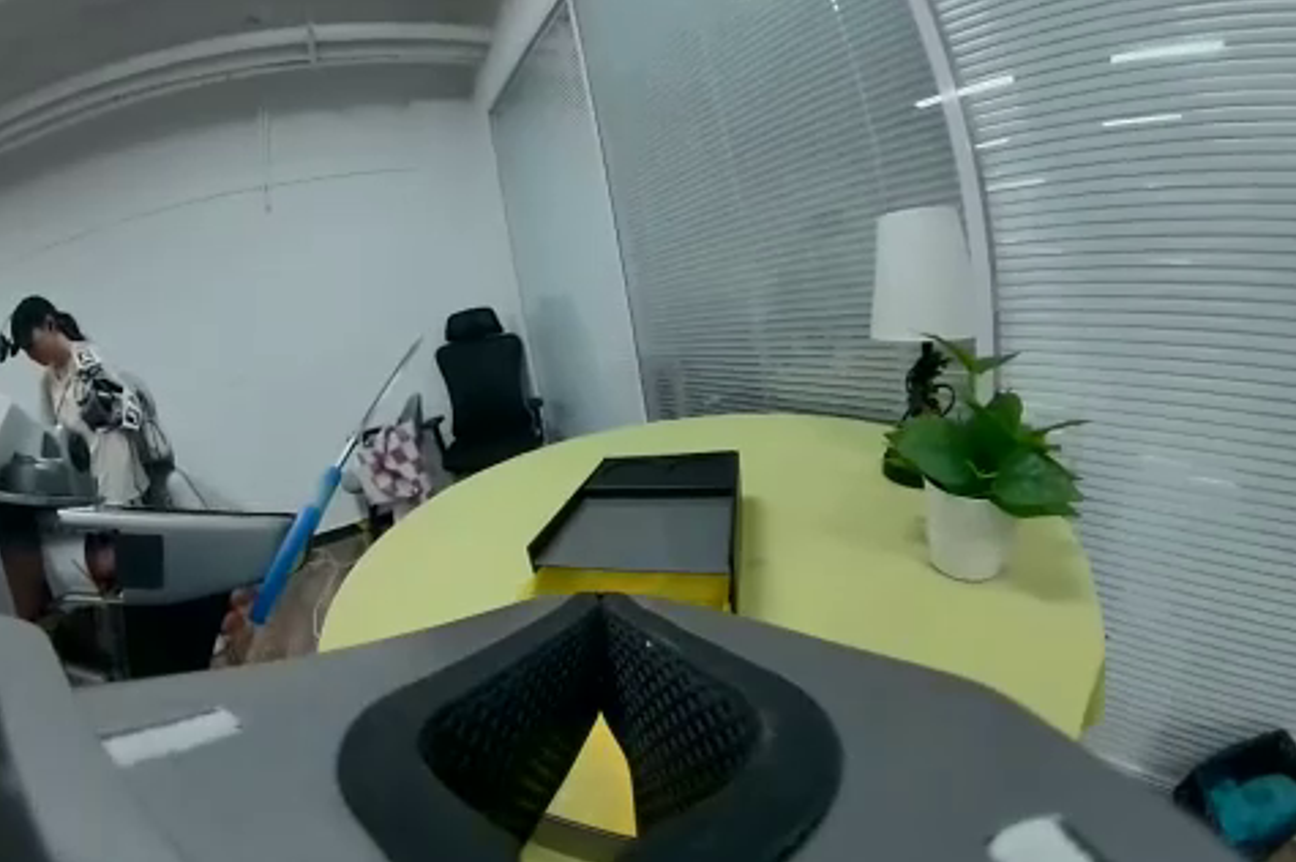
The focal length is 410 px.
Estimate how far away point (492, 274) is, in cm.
244.9
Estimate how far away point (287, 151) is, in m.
1.840
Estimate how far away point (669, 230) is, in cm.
120.5
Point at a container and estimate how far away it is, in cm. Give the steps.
Position in the image: (645, 522)
Edge pixels: (541, 530), (738, 530)
Span in pixels = 738 - 541 = 197 px
Physical span ≈ 21.0 cm
Depth = focal length × physical span / span in pixels = 410 × 21.0 / 197 = 43.7 cm
